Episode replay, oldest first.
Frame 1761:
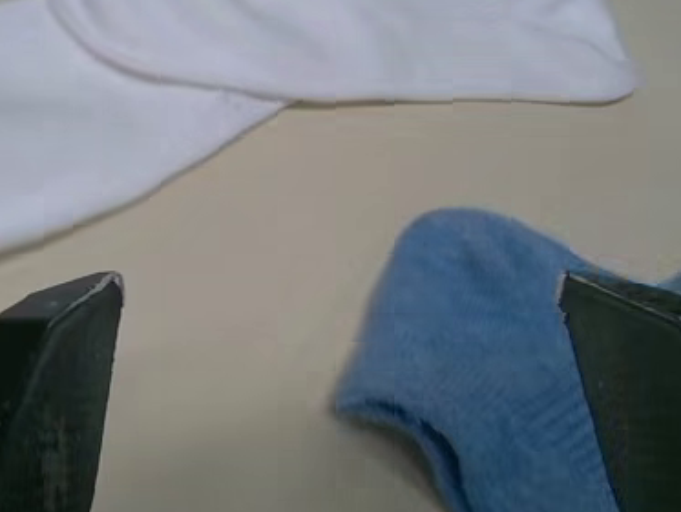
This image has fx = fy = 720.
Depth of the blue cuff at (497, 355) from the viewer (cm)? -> 17.5 centimetres.
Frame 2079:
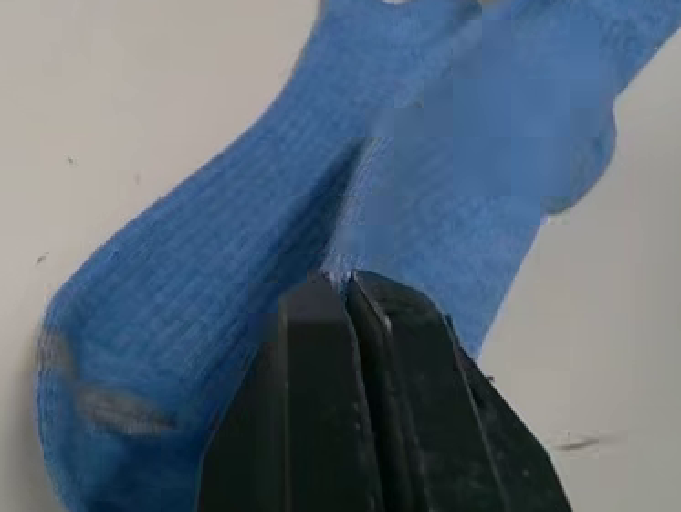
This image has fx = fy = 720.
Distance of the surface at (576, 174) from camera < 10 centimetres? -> No.
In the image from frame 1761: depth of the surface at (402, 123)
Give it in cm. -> 23.1 centimetres.
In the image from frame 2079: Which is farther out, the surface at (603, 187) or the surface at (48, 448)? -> The surface at (603, 187).
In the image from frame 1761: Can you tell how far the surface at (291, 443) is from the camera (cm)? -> 14.7 centimetres.
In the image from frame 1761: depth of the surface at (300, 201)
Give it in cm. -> 19.4 centimetres.
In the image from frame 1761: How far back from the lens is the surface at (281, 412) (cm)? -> 15.2 centimetres.
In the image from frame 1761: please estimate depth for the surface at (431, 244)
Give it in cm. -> 19.5 centimetres.
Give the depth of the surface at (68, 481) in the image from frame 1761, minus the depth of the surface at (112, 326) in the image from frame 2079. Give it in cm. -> -7.3 centimetres.
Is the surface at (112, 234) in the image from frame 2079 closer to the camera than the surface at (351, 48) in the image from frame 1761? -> Yes.
